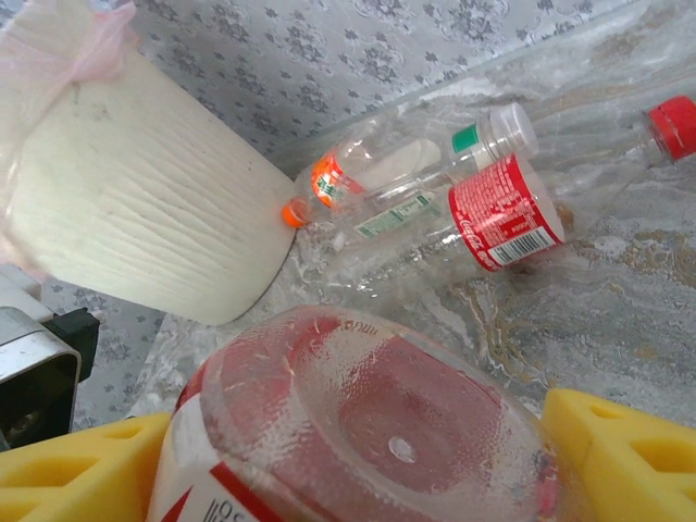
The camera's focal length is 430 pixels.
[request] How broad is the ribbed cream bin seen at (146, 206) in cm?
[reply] About 25.5 centimeters across.
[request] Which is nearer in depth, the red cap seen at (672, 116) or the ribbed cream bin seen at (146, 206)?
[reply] It's the red cap.
